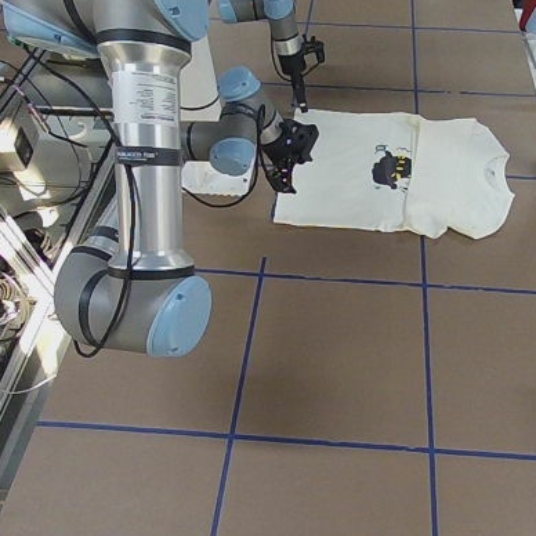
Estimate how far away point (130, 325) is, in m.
0.681
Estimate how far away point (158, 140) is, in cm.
65.3
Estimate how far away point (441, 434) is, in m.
1.026
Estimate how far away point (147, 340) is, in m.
0.685
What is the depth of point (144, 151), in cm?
64.9
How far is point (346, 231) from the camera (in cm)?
133.6
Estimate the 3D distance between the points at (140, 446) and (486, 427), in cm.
69.4
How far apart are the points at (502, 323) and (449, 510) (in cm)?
44.3
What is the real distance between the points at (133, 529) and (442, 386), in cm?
65.9
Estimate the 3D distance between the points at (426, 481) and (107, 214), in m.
0.745
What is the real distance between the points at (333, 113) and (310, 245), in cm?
55.3
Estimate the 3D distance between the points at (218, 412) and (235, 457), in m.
0.103
